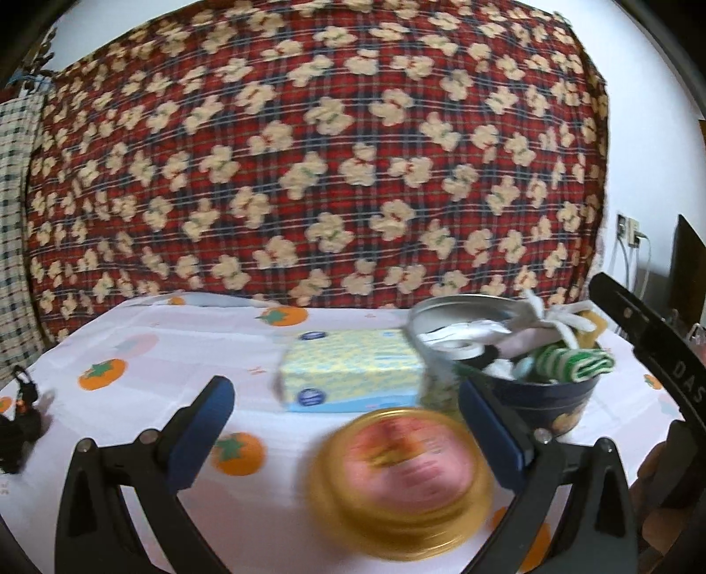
Length of the straight line joining the round gold-rimmed lid at pixel [399, 484] and the rectangular tissue pack at pixel [350, 375]?
[A] 6.8 inches
[B] 4.7 inches
[B]
Tell me the distance between the spot at pixel [459, 511] and the spot at pixel [409, 356].
[A] 6.2 inches
[B] 3.5 inches
[A]
Give me the range from the camera to the spot at pixel [424, 175].
[A] 16.3 inches
[B] 3.5 inches
[C] 7.6 inches
[A]
Estimate how far from the lens the round gold-rimmed lid at pixel [399, 484] is.
[A] 7.3 inches
[B] 11.3 inches
[C] 17.5 inches
[D] 4.7 inches
[D]
Give me the depth of the rectangular tissue pack at pixel [350, 375].
[A] 9.1 inches
[B] 18.6 inches
[A]
The spot at pixel [409, 356] or the spot at pixel [425, 184], farther from camera?
[A] the spot at pixel [409, 356]
[B] the spot at pixel [425, 184]
[B]
Depth estimate for the spot at pixel [403, 428], please.
[A] 3.4 inches
[B] 6.3 inches
[B]
So how far is the spot at pixel [148, 330] from the spot at pixel [425, 184]?
[A] 33.6 inches
[B] 21.6 inches
[B]
